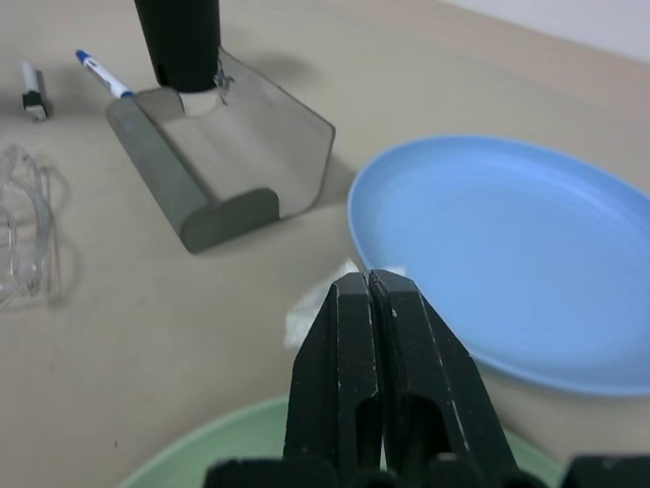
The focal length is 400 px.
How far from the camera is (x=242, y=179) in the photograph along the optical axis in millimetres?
251

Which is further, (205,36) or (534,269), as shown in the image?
(205,36)

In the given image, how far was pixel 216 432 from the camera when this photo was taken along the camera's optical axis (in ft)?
0.477

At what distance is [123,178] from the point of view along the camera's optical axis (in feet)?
0.817

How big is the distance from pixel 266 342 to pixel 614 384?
14.8cm

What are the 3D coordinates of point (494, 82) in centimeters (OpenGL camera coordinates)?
(18.2, 17.0, -41.7)

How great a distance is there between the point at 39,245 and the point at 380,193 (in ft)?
0.605

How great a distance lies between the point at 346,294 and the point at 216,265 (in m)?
0.135

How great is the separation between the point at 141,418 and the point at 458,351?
5.07 inches

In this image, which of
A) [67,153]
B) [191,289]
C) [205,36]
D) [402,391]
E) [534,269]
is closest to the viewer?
[402,391]

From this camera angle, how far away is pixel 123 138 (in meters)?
0.253

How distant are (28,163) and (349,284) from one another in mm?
263

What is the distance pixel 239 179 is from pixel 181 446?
0.518ft

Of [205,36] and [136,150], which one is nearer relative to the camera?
[136,150]

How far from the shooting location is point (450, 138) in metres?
0.261

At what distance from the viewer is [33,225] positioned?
0.213m

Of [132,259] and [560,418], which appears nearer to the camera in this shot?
[560,418]

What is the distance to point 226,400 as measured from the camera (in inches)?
6.10

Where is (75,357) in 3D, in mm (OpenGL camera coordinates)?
(-101, -47, -164)

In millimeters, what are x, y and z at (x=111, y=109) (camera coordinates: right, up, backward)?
(-140, 91, -266)

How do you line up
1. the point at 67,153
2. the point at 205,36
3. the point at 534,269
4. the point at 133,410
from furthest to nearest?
the point at 205,36
the point at 67,153
the point at 534,269
the point at 133,410

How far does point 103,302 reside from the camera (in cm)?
18.4

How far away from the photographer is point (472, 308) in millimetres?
198
